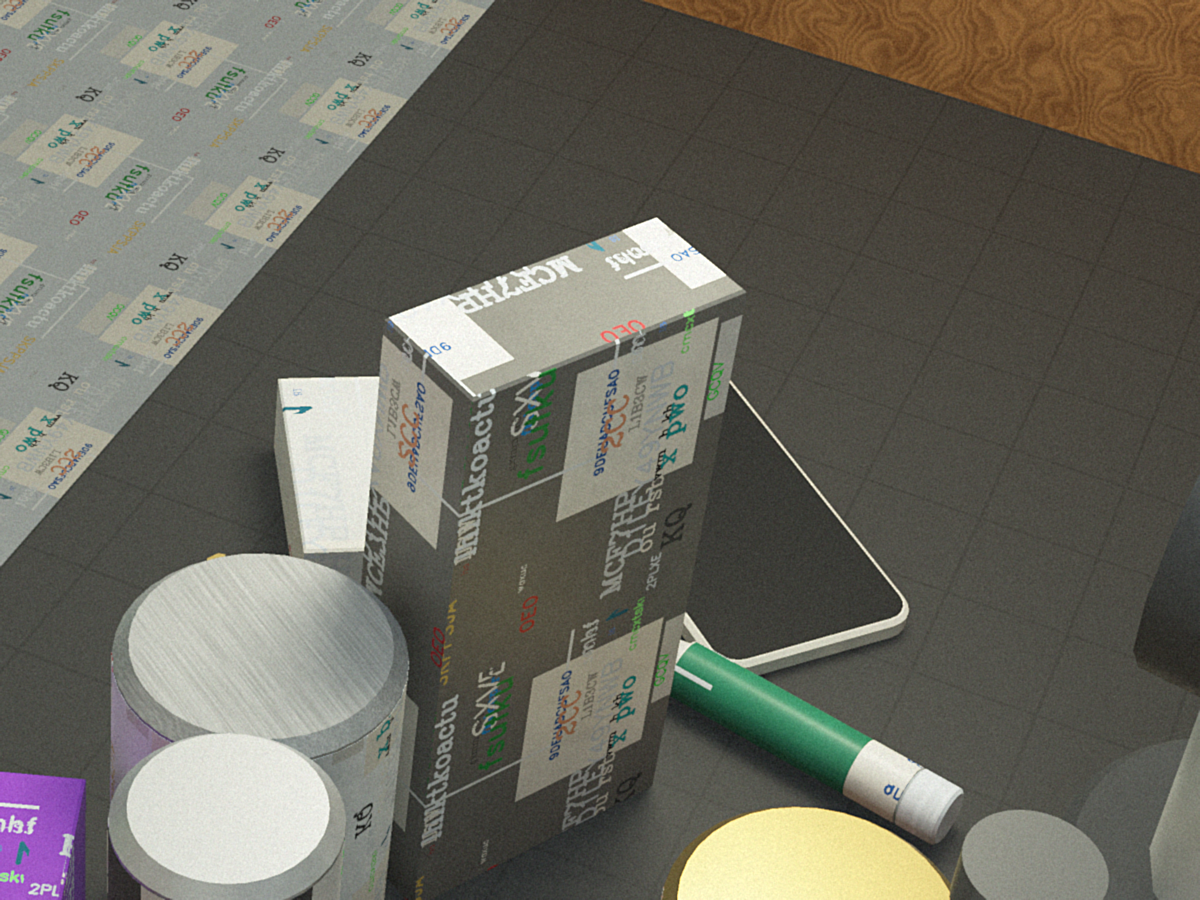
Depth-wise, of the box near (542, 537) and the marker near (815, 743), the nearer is the box.
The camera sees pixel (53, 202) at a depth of 2.10 m.
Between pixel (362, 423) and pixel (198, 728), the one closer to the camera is pixel (198, 728).
